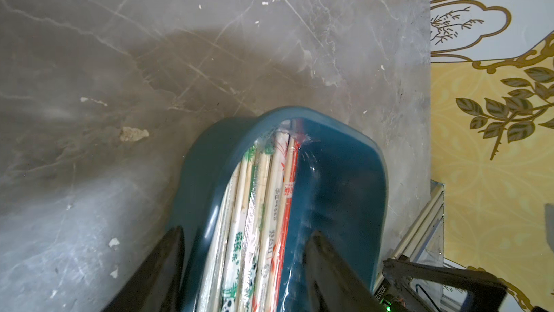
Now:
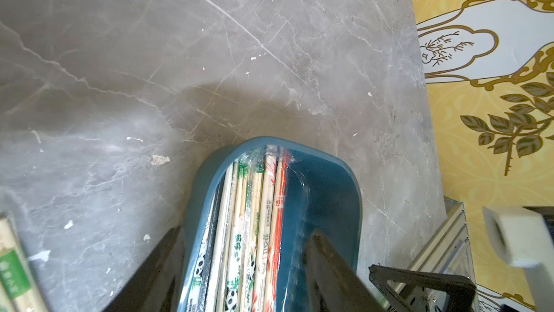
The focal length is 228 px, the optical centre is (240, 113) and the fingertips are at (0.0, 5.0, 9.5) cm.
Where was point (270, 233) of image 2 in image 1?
[276, 228]
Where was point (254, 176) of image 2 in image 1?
[262, 159]
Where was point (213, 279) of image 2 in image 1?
[207, 288]
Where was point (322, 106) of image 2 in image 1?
[336, 76]
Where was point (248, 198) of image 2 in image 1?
[252, 186]
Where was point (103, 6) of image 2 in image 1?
out of view
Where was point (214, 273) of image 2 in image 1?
[208, 281]
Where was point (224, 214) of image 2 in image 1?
[224, 207]
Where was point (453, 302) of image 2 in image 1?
[480, 302]
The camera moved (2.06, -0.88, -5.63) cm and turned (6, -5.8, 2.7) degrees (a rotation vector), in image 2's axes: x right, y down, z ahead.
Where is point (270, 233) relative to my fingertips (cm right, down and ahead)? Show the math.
Same point in image 1: (276, 228)
Lens distortion: small
Without the rotation = (276, 228) rotated by (-6, 5.8, -2.7) degrees = (310, 260)
Disparity in x = 310 − 270 = 40 px
Pixels from centre = 310 − 240 = 70 px
Depth = (focal length × move right − pixels from centre × move ahead) ÷ disparity = (228 × 2.06 − 70 × (-5.63)) ÷ 40 = (469.68 − (-394.1)) ÷ 40 = 863.78 ÷ 40 = 21.6 cm
Right of the camera ≈ 2.9 cm
Down from the camera ≈ 10.6 cm
From the fingertips = (right, down, depth) − fingertips = (2.9, 10.6, 21.6) − (0.0, 5.0, 9.5) = (2.9, 5.6, 12.1) cm
Between the fingers? no
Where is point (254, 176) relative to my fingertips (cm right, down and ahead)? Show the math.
Same point in image 1: (262, 159)
Lens distortion: small
Without the rotation = (262, 159) rotated by (-6, 5.8, -2.7) degrees = (289, 184)
Disparity in x = 289 − 254 = 35 px
Pixels from centre = 289 − 240 = 49 px
Depth = (focal length × move right − pixels from centre × move ahead) ÷ disparity = (228 × 2.06 − 49 × (-5.63)) ÷ 35 = (469.68 − (-275.87)) ÷ 35 = 745.55 ÷ 35 = 21.3 cm
Right of the camera ≈ 1.4 cm
Down from the camera ≈ 5.5 cm
From the fingertips = (right, down, depth) − fingertips = (1.4, 5.5, 21.3) − (0.0, 5.0, 9.5) = (1.4, 0.5, 11.8) cm
Between the fingers? no
